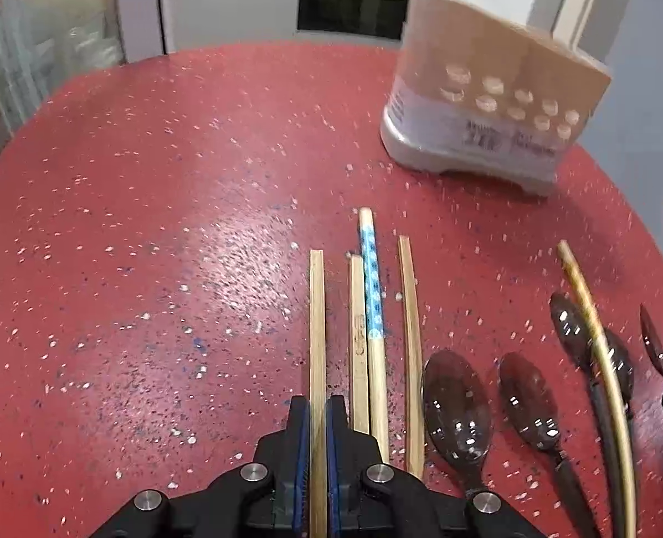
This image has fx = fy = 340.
(1) Find the distance between the spot at pixel (x=364, y=320) and the camera. Use centimeters.
Solution: about 15.5 cm
(2) Now find how far the spot at pixel (x=204, y=314) is from the spot at pixel (x=82, y=80). Use centimeters.
Solution: about 53.4 cm
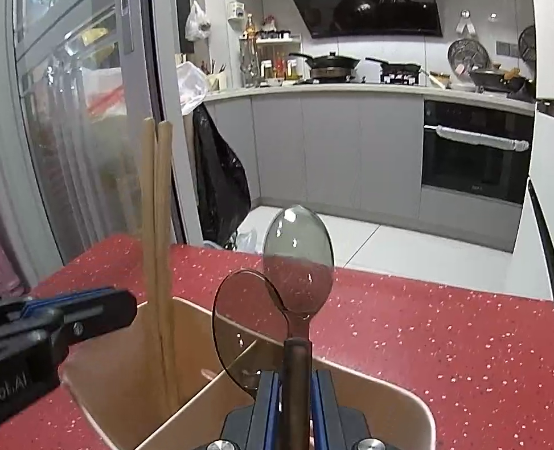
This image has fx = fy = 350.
(3) Find the distance between the spot at pixel (x=470, y=315) and the camera. Use centimeters.
Solution: about 33.9 cm
(4) Now find how far the spot at pixel (x=461, y=236) is from the spot at pixel (x=282, y=43). Use centimeters.
Solution: about 174.5 cm
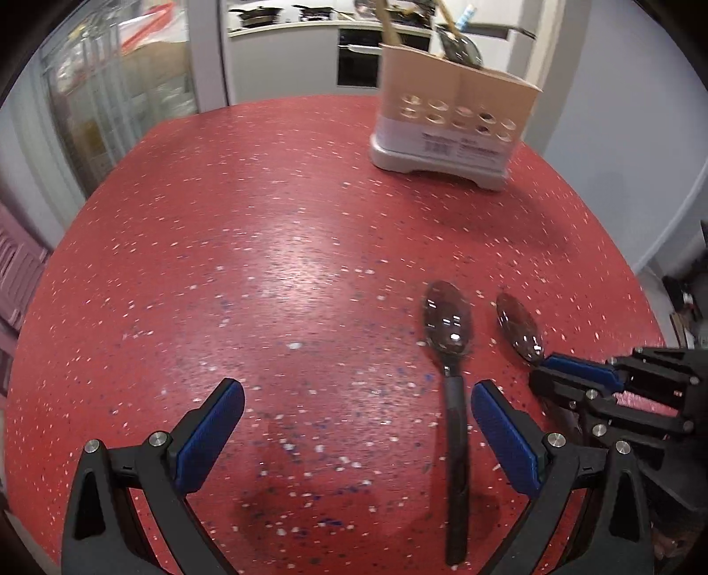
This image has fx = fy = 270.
(5) Find the distance between the spot at pixel (x=468, y=432) and the camera. Use centimeters.
Solution: about 12.1 cm
(6) Now find how far the spot at pixel (x=468, y=432) is from the spot at pixel (x=200, y=458). Use centimeters.
Solution: about 12.1 cm
